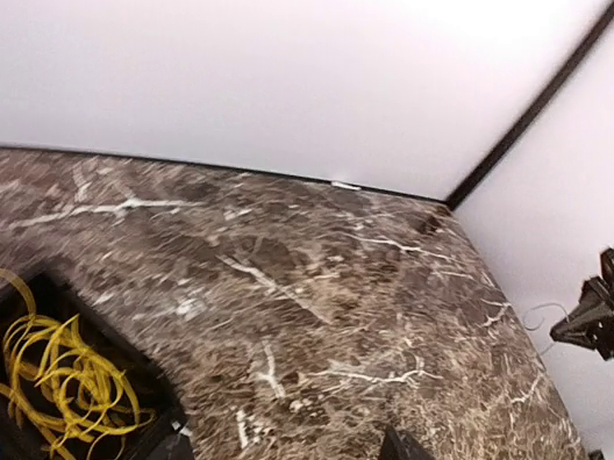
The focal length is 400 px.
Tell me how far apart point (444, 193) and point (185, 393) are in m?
0.839

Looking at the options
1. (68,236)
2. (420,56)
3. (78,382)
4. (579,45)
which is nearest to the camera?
(78,382)

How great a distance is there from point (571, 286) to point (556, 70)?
0.495m

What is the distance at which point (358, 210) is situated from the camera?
725 mm

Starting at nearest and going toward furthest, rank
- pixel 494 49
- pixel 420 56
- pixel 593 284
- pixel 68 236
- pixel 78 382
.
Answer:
pixel 78 382
pixel 68 236
pixel 593 284
pixel 420 56
pixel 494 49

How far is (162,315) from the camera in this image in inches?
15.55

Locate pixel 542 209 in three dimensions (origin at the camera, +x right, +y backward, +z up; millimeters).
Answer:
(551, -823, 50)

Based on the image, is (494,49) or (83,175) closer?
(83,175)

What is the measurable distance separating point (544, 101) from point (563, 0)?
0.258 m

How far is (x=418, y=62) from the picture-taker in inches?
24.56

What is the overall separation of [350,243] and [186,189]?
273 millimetres

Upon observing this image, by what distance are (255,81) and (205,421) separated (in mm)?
448

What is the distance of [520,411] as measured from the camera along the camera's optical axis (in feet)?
1.884

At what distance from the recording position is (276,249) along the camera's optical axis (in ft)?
1.803

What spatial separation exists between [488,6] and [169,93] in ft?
1.798

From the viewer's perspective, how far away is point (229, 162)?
2.121 ft

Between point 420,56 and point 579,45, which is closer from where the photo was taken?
point 420,56

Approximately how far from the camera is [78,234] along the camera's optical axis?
0.404m

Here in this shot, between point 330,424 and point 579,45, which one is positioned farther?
point 579,45

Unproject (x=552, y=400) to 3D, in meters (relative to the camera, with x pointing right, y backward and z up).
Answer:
(0.498, -0.646, -0.332)

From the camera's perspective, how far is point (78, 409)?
26.6 cm

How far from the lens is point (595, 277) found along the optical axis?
1.400ft

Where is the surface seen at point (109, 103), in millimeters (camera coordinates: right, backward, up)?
(-264, -478, 174)
